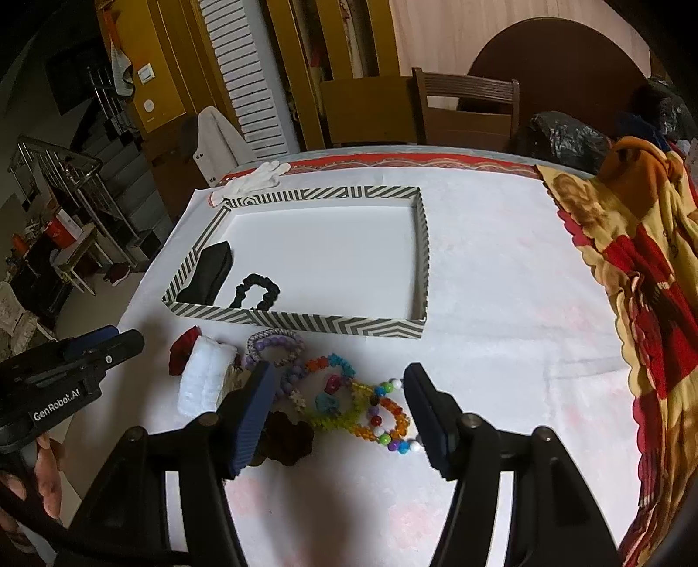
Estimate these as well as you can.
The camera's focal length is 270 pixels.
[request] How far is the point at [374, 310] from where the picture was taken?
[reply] 28.2 cm
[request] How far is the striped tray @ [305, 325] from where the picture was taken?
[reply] 26.8 cm
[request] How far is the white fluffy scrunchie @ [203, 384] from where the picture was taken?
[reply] 21.6 cm
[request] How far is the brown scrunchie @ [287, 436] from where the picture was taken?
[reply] 19.8 cm
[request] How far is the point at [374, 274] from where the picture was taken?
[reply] 31.2 cm
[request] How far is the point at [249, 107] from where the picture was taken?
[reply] 87.6 cm
